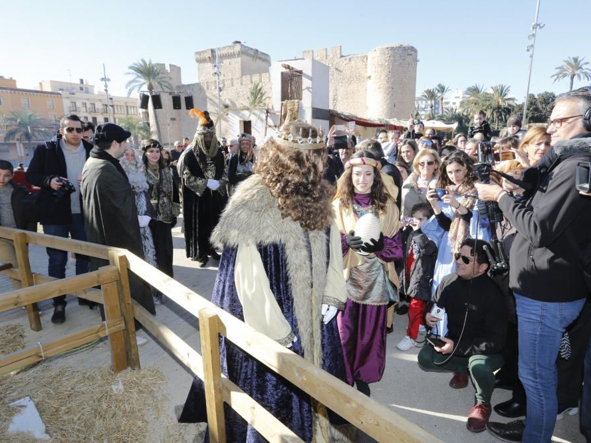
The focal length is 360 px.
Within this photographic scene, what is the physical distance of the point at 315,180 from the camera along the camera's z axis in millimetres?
1907

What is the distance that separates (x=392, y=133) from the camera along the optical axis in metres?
9.28

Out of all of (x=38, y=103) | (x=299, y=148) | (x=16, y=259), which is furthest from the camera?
(x=38, y=103)

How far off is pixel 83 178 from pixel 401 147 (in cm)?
438

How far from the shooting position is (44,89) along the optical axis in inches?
3032

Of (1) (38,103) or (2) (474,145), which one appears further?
(1) (38,103)

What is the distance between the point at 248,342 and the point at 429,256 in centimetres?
238

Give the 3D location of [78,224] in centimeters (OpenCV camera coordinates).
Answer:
(-255, 3, 424)

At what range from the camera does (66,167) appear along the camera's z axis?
163 inches

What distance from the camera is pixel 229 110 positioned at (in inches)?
1289

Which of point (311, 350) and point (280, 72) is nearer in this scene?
point (311, 350)

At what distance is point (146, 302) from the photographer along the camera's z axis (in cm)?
350

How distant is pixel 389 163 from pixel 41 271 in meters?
5.49

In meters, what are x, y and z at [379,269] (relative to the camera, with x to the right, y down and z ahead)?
(0.66, 0.38, 2.78)

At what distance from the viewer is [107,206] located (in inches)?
129

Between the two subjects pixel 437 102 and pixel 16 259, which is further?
pixel 437 102

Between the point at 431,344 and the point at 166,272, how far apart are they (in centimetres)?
349

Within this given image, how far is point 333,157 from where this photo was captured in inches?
246

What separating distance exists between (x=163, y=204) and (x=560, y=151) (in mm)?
4310

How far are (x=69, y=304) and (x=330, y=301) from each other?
12.7ft

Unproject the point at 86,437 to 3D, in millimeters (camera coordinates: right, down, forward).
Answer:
(-1411, 1459, 2437)

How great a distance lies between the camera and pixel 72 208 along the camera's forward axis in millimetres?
4153

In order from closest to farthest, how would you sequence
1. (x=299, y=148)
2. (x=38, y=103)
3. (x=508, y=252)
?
(x=299, y=148) → (x=508, y=252) → (x=38, y=103)
